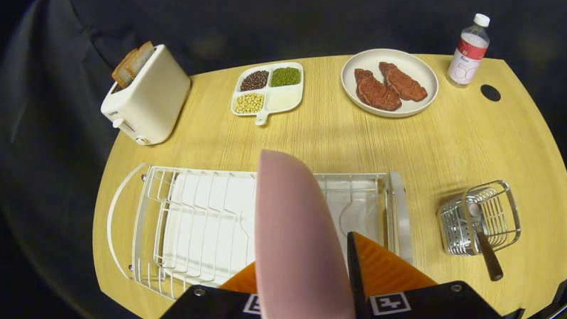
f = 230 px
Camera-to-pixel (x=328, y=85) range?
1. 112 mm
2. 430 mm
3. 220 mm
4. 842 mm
2
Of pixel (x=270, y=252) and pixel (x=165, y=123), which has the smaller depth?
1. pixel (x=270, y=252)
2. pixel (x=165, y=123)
1
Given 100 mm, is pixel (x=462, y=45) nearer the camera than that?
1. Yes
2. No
2
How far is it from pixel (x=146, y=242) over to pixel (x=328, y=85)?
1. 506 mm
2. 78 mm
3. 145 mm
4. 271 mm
1
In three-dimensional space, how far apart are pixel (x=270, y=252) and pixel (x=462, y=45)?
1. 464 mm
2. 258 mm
1
